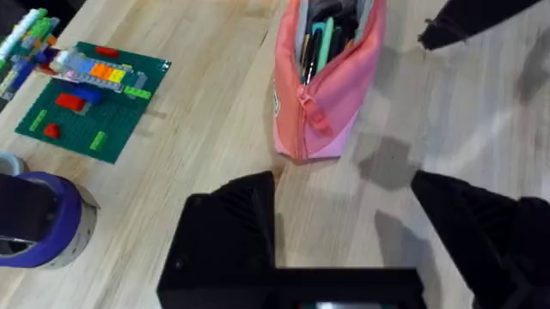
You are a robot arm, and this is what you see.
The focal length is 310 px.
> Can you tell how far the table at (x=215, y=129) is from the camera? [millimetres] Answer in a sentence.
Looking through the camera, the table at (x=215, y=129) is about 387 millimetres away.
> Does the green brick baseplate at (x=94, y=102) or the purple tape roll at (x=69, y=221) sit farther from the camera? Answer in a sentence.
Seen from the camera, of the green brick baseplate at (x=94, y=102) and the purple tape roll at (x=69, y=221) the further one is the green brick baseplate.
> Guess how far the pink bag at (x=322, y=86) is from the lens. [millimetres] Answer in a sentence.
Relative to the camera, the pink bag at (x=322, y=86) sits at a depth of 290 millimetres.
